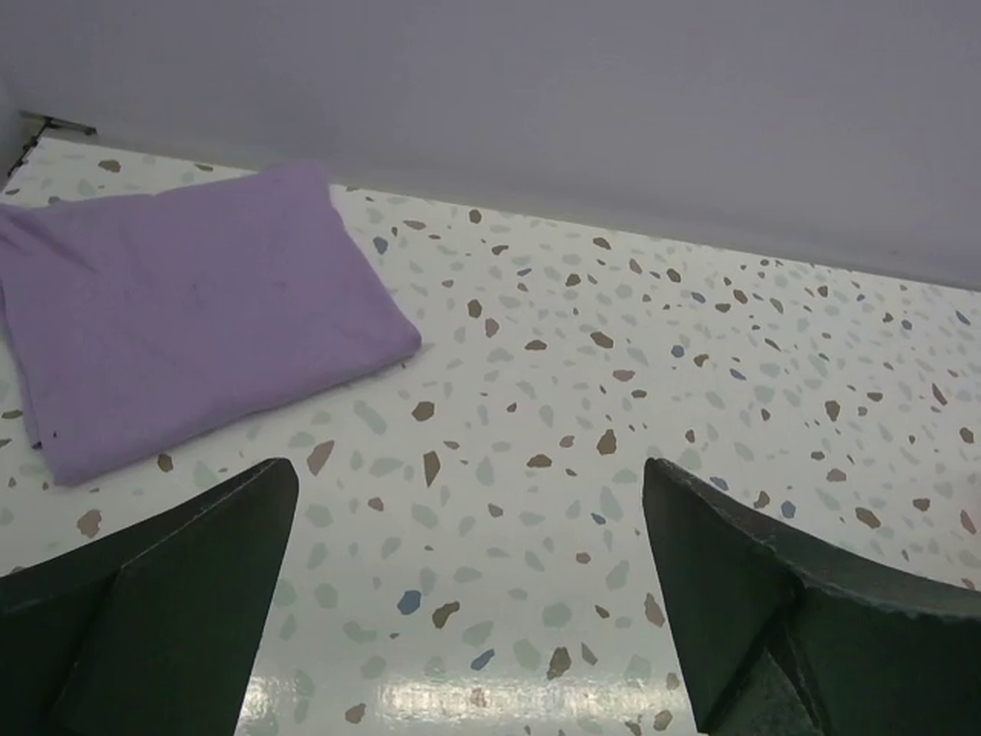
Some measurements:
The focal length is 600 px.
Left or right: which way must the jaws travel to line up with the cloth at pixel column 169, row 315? left
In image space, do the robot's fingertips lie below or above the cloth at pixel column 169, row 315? below
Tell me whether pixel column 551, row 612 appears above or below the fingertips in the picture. below
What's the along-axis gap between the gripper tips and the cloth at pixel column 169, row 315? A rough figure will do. 22 cm
